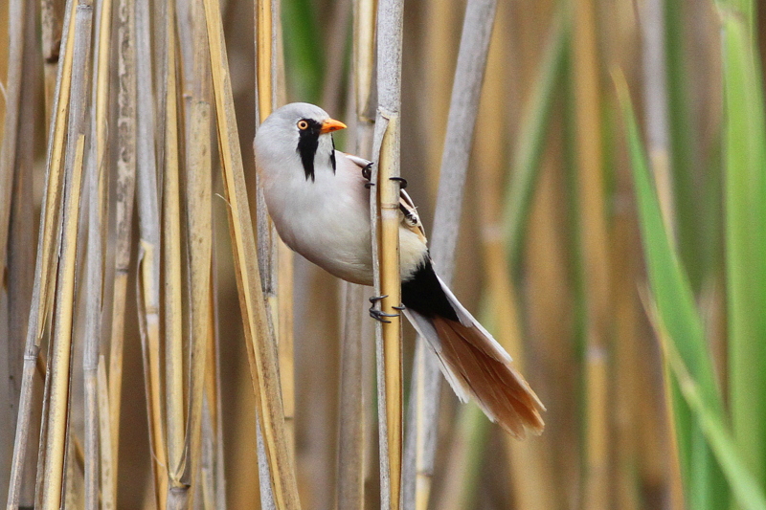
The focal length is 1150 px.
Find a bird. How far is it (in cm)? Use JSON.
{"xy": [346, 252], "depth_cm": 40.5}
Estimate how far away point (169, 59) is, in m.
0.381
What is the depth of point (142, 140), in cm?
40.5
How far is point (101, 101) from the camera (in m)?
0.383
